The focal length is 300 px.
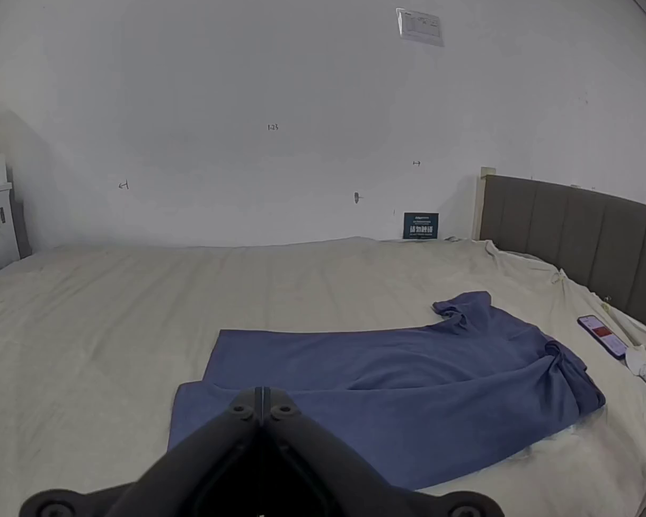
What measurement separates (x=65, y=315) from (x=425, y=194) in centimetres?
136.1

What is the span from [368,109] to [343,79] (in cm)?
15.8

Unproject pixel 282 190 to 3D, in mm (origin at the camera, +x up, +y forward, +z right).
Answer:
(273, 1171, -158)

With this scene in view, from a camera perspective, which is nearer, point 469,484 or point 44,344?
point 469,484

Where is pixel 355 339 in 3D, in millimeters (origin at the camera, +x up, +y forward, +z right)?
(-144, 530, 61)

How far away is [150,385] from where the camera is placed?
35.7 cm

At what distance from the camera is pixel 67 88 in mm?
839

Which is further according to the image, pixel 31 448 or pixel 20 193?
pixel 20 193

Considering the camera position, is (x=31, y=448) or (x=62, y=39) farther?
(x=62, y=39)

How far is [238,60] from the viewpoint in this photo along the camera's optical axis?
984 mm

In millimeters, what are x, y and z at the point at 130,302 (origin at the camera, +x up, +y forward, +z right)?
(-104, 586, -437)

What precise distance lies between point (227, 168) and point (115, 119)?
540 mm

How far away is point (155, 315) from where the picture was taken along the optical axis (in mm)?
546

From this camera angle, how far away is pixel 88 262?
821mm

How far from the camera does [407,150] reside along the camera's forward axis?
121.7cm

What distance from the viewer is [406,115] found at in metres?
1.172

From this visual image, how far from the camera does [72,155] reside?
94.0 cm

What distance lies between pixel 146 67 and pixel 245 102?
45.2 centimetres

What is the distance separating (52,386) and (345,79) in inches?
51.76

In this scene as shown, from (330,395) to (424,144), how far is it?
3.800 feet

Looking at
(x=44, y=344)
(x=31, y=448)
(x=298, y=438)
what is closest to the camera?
(x=298, y=438)

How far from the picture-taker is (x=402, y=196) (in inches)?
50.02

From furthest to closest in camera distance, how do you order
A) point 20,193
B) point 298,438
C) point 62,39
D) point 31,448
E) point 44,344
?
point 20,193 > point 62,39 > point 44,344 > point 31,448 > point 298,438
